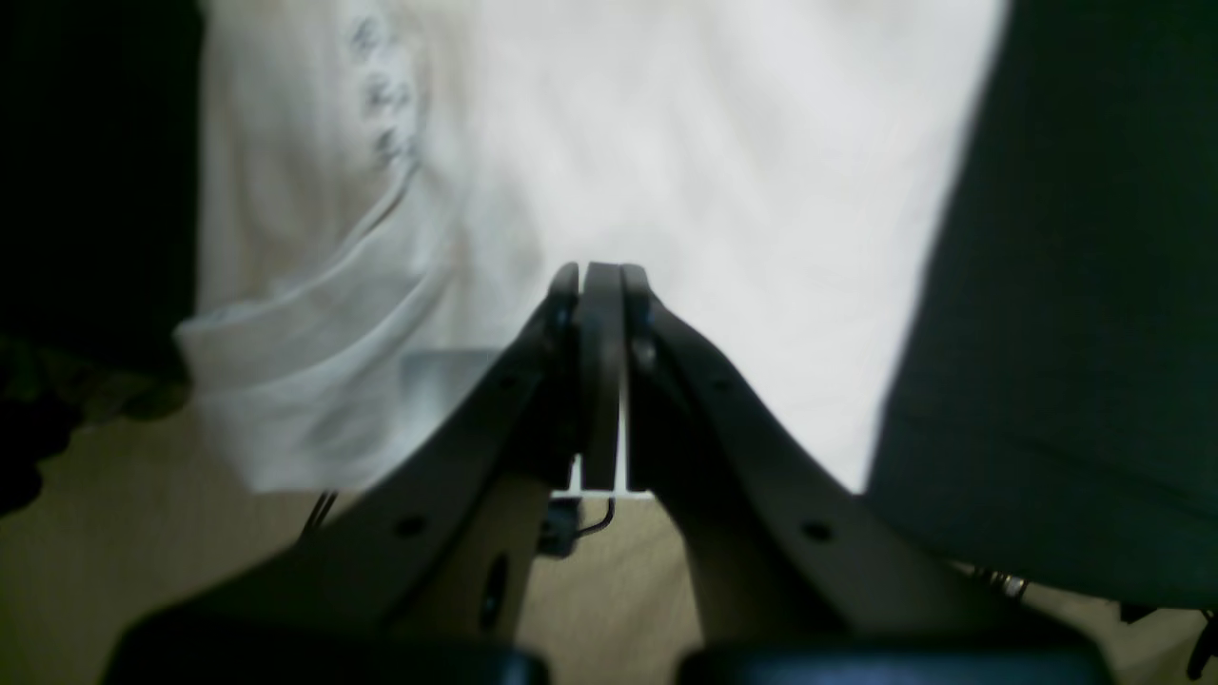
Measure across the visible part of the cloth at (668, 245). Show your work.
Physical size: about 24.9 cm
Opposite edges: (200, 245), (929, 245)
Apparent size = 929 - 200 = 729 px
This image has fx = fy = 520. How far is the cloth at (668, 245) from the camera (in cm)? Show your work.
Depth = focal length * physical size / apparent size = 520 * 24.9 / 729 = 17.8 cm
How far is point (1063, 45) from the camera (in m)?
0.18
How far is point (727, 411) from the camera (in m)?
0.08
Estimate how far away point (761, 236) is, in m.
0.19
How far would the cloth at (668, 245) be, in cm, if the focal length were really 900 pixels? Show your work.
Depth = focal length * physical size / apparent size = 900 * 24.9 / 729 = 30.7 cm
